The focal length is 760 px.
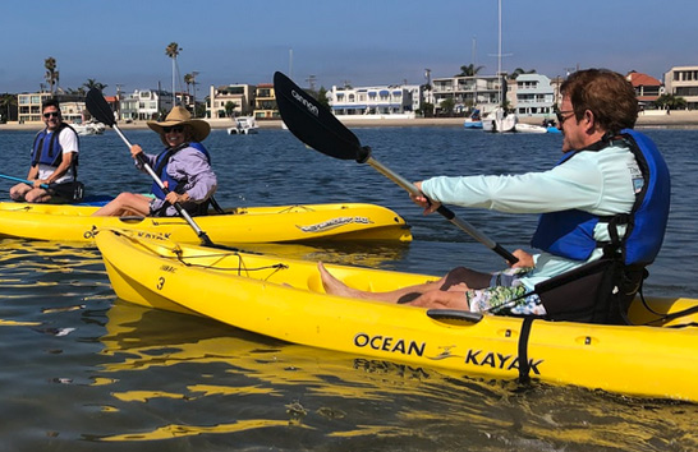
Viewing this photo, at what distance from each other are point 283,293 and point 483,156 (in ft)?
87.1

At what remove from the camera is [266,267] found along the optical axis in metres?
5.71

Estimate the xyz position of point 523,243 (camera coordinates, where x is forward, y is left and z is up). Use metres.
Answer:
(8.80, -2.02, -0.20)

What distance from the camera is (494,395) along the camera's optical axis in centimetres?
399

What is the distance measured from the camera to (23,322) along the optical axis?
5245mm

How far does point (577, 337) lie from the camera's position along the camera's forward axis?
3933 mm

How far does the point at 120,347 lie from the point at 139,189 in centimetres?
1107

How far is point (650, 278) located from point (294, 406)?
171 inches

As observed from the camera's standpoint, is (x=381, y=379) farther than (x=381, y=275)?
No

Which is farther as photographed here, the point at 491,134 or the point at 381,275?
the point at 491,134

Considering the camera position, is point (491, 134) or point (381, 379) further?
point (491, 134)

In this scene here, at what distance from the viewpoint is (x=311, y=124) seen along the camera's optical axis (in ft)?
16.8

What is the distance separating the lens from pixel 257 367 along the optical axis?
174 inches

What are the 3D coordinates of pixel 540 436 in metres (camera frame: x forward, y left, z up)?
(3.51, -0.88, -0.97)

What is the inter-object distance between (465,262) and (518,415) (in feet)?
13.5

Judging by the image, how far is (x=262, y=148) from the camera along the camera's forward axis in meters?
40.3

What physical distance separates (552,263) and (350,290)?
4.70 ft

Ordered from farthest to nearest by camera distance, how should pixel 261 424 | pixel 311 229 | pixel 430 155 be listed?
1. pixel 430 155
2. pixel 311 229
3. pixel 261 424

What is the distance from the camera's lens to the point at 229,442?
3418 mm

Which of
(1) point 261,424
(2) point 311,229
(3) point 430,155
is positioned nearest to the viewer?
(1) point 261,424

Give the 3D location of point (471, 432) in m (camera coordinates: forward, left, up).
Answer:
(3.56, -0.57, -0.97)

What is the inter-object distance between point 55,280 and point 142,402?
3112 mm

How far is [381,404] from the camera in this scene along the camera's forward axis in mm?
3861
